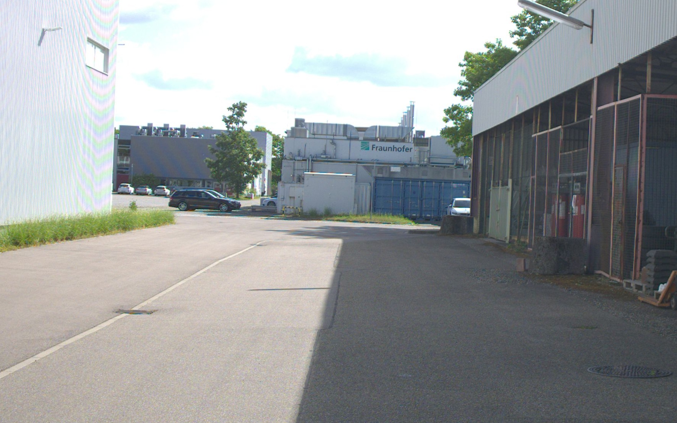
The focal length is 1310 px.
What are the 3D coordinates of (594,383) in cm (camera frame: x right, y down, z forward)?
(210, 140, 1076)

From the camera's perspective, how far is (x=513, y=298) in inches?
767

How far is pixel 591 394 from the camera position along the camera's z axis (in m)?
10.1

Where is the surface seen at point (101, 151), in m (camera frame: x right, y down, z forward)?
(-8.65, -2.19, 47.91)

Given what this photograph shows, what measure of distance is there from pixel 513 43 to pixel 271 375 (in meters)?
53.9

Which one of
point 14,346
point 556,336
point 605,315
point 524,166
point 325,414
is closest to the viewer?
point 325,414

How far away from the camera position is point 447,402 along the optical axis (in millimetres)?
9534

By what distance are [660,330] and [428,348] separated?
368cm

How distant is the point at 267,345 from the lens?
1315 centimetres

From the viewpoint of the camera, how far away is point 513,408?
9456mm

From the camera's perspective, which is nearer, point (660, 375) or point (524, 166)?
point (660, 375)

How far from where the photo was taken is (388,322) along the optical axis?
15.5m

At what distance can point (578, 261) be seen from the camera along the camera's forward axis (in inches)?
990

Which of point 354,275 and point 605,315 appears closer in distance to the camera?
point 605,315

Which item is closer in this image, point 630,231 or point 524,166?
point 630,231

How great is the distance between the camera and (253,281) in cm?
2254

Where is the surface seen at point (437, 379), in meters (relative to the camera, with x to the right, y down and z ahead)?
(0.81, 1.37, 10.75)

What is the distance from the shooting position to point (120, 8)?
50236mm

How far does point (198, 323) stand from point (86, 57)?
101ft

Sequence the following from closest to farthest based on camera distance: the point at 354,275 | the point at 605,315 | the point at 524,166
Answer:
1. the point at 605,315
2. the point at 354,275
3. the point at 524,166

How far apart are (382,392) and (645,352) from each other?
404 centimetres

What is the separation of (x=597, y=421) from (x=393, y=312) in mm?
8087

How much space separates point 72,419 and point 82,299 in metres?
9.38
